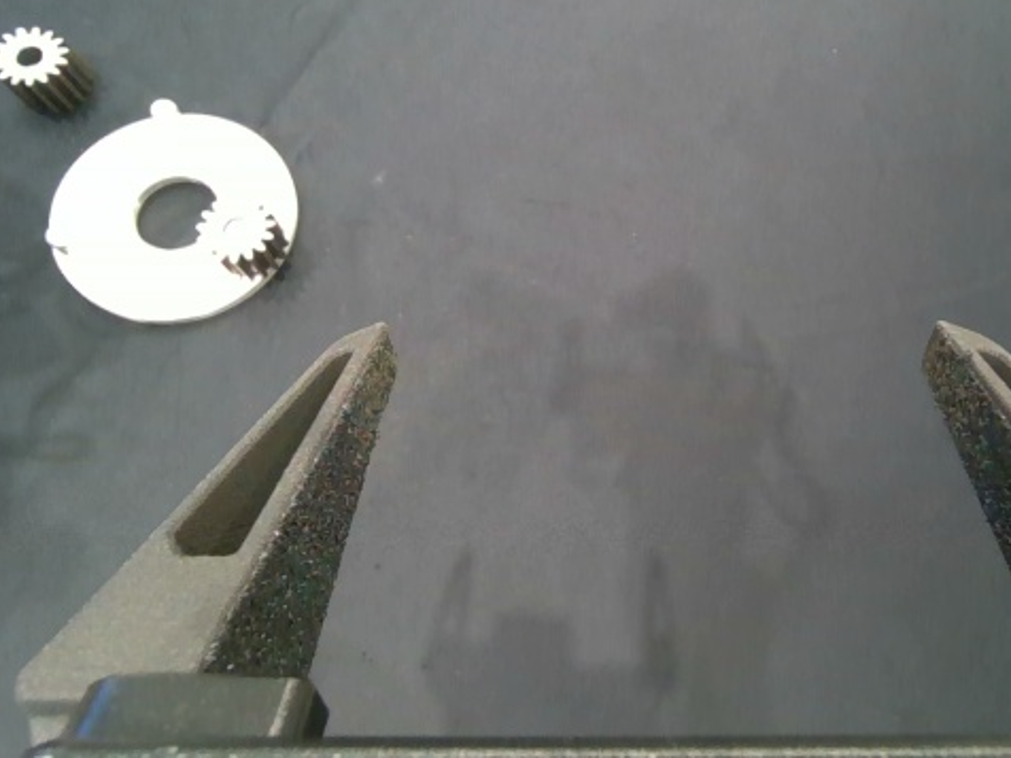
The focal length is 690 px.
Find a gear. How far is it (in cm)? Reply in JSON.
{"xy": [41, 69], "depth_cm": 41.2}
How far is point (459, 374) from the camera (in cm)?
41.2
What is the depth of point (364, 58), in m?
0.472
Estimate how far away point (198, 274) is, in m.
0.406
